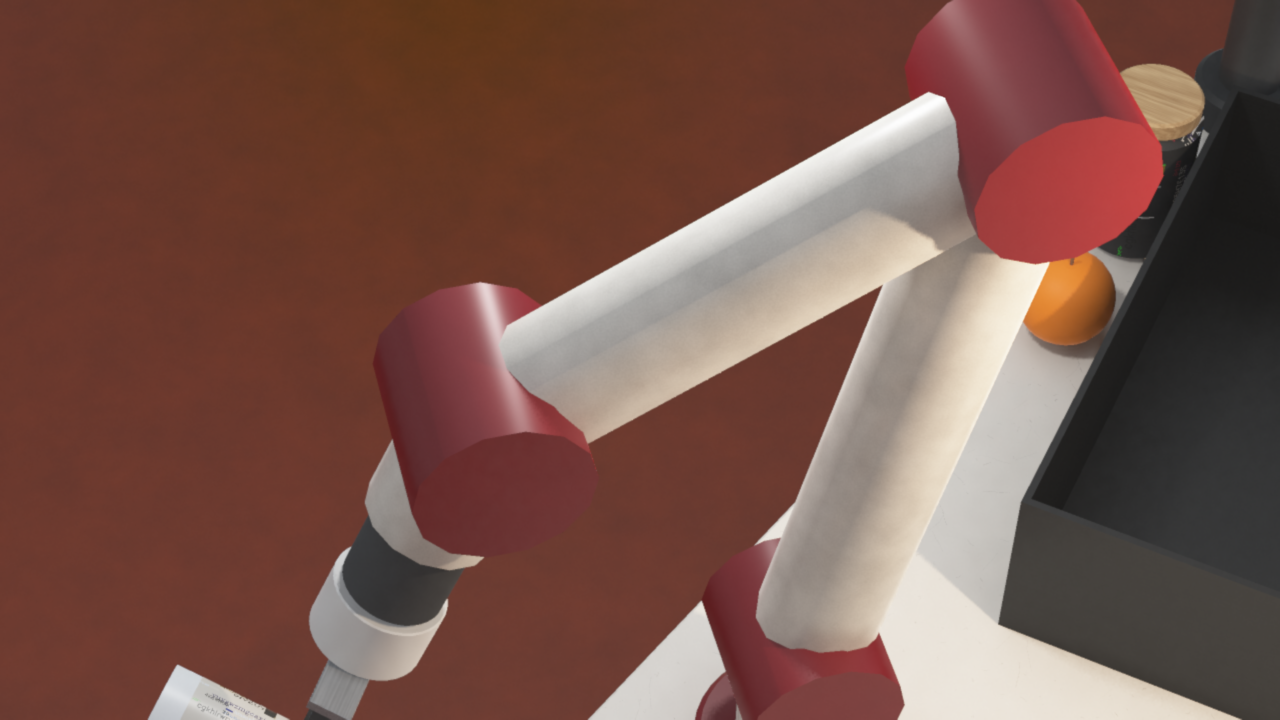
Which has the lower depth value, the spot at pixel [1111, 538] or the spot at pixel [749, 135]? The spot at pixel [1111, 538].
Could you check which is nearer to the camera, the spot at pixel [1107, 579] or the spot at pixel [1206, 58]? The spot at pixel [1107, 579].
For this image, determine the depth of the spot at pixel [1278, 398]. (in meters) 1.72 m.
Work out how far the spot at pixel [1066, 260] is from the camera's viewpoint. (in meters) 1.72 m.
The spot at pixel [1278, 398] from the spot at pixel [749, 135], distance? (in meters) 1.23 m.
